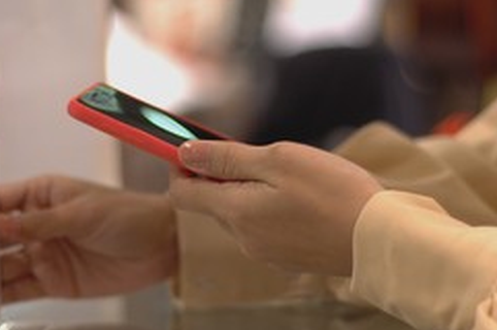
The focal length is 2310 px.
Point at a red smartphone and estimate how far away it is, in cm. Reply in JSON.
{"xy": [137, 122], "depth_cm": 163.2}
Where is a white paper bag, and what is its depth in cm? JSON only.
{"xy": [29, 83], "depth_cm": 192.1}
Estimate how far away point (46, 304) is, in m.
1.848
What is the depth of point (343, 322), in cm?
180.3
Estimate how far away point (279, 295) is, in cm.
187.9
